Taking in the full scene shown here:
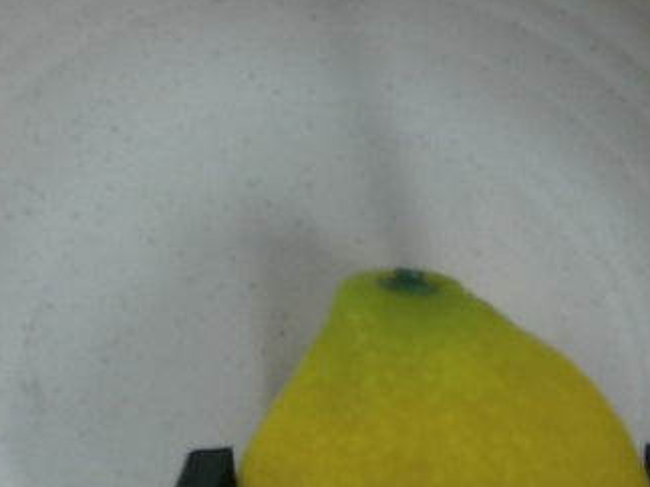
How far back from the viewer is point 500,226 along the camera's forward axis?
16.5cm

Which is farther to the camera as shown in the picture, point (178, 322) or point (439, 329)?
point (178, 322)

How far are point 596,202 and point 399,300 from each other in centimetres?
5.1

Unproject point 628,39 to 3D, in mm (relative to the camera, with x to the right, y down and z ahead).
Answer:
(50, -33, 150)

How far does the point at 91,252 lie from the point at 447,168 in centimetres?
6.3

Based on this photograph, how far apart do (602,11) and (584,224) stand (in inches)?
1.51

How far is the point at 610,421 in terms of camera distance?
0.14 meters

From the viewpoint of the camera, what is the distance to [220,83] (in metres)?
0.16

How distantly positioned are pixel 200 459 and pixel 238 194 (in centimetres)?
4.4

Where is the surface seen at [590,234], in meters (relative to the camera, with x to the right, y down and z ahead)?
(0.047, -0.002, 0.165)

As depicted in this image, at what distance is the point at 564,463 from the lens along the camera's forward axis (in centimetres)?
12.4

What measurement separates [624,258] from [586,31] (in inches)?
1.65

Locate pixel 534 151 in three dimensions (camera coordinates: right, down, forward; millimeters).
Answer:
(37, -16, 162)

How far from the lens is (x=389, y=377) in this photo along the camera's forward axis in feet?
0.43

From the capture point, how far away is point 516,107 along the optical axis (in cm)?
16.0

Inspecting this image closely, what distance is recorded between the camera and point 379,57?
15.8 cm

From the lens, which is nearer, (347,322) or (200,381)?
(347,322)

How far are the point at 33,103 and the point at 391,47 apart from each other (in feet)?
0.20

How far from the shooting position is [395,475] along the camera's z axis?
0.12m

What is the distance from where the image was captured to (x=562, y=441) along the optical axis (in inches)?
4.96

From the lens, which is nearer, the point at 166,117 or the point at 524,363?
the point at 524,363
